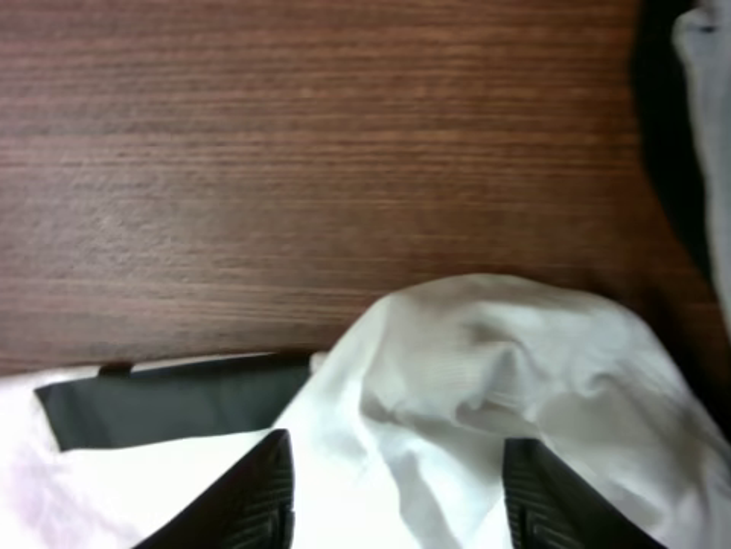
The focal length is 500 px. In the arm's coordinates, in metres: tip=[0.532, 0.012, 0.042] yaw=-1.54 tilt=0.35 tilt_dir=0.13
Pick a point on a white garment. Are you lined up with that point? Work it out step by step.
White garment: at (483, 359)
Going straight down, the gripper lands at: (413, 410)
Gap right in the picture ≈ 0.016 m
Gap up in the picture ≈ 0.013 m
Picture right, in the arm's axes = (cos(yaw), sin(yaw)) = (cos(-1.54), sin(-1.54)) = (0.031, -1.000)
Picture up, in the arm's axes = (-sin(yaw), cos(yaw)) = (1.000, 0.031)
Move = gap right × picture right + gap up × picture up = 0.016 × (0.031, -1.000) + 0.013 × (1.000, 0.031) = (0.013, -0.016) m
New position = tip + move = (0.532, 0.012) + (0.013, -0.016) = (0.545, -0.004) m
Length of the move = √(0.013² + (-0.016)²) = 0.021 m
Lined up (within 0.02 m)? 0.021 ≥ 0.02, so no
